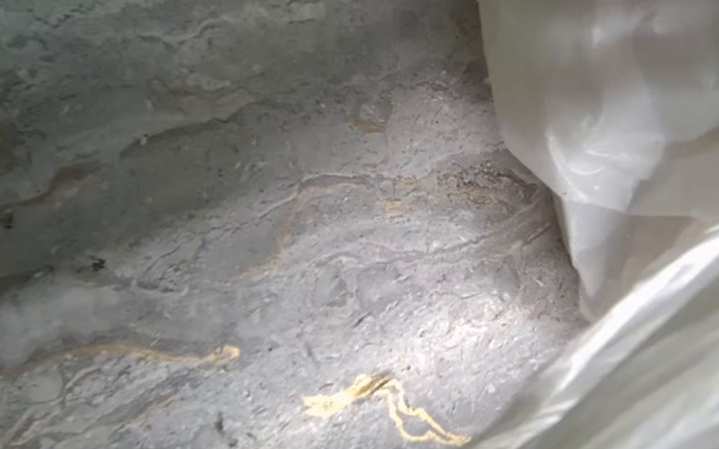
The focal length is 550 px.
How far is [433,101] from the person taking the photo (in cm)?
19.3

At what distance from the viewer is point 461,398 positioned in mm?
211

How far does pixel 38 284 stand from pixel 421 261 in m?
0.111

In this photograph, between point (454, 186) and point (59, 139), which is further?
point (454, 186)

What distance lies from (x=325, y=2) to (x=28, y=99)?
84 mm

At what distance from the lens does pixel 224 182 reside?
0.602 feet

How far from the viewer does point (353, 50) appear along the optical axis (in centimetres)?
18.6

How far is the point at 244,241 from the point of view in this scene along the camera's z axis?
0.187 meters

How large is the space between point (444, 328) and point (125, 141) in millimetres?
117

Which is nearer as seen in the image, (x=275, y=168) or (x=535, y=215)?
(x=275, y=168)

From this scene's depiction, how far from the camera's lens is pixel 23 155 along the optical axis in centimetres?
17.3

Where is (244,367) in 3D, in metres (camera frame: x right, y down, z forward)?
(-0.034, 0.042, 0.193)

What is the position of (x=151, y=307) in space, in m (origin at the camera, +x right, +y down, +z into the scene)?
(-0.058, 0.022, 0.185)

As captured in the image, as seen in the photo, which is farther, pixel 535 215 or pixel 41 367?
pixel 535 215

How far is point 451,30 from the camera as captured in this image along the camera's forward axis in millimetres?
191

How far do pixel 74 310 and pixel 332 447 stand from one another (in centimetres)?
8.9

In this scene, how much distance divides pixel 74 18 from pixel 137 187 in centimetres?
4.5

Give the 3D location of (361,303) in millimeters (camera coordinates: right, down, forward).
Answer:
(3, 25, 198)

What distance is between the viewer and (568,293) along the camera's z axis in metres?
0.216

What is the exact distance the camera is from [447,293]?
204mm
